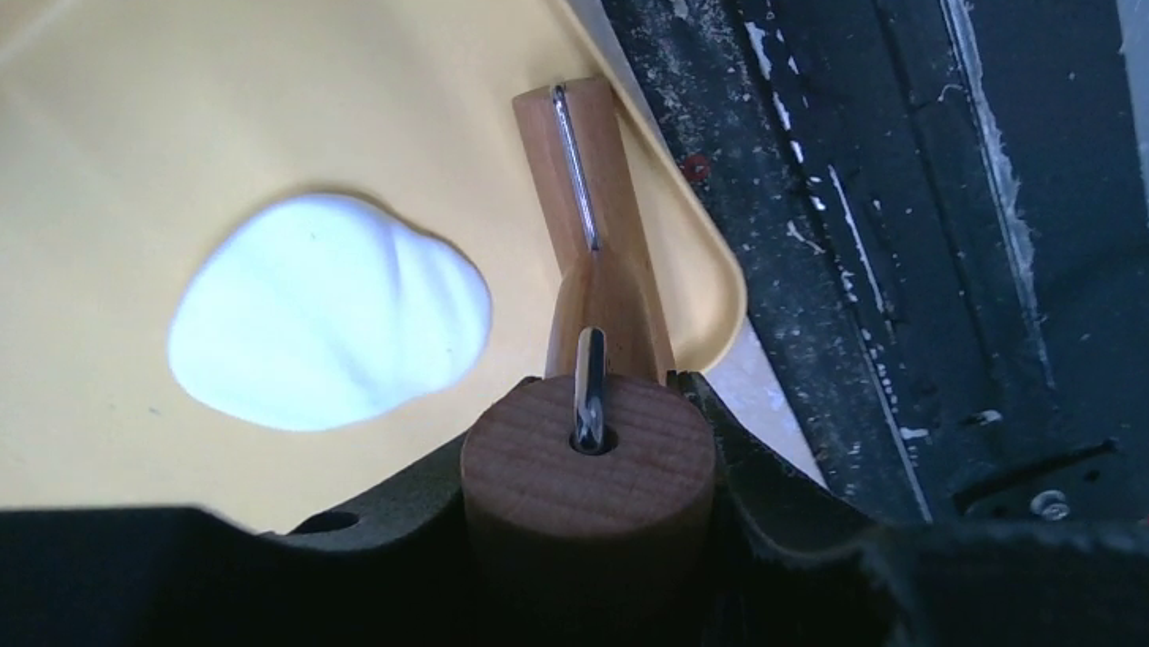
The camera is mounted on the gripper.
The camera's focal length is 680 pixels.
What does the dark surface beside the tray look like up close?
It is scuffed and marked with pale streaks and specks.
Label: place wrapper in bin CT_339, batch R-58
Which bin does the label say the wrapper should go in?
Bin CT_339
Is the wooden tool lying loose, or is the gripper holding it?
The wooden tool is held between the gripper's jaws.
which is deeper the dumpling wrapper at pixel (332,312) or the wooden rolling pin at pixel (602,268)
The dumpling wrapper, I'd say.
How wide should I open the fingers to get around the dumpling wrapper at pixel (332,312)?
Probably around 9.3 centimeters.
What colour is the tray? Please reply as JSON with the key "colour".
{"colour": "yellow"}
